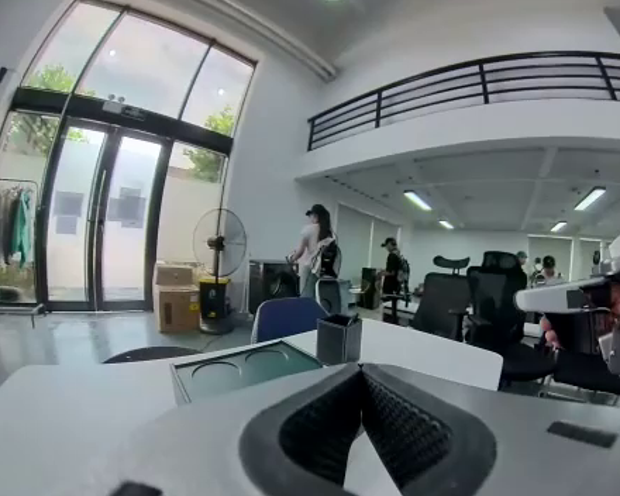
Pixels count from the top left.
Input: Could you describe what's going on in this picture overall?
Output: A gripper is held over pale tables, with a green tray-like board and a dark open-topped holder in front of it. Behind them is a bright, high-ceilinged room with office chairs, a standing fan, cardboard boxes and glass doors. Several people are in the background, some wearing caps and backpacks.
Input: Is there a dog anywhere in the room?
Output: No, there isn't.
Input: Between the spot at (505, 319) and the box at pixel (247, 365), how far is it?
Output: 1.73 m
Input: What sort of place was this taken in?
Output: A bright, open office or workshop space
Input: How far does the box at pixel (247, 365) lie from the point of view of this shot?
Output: 0.37 m
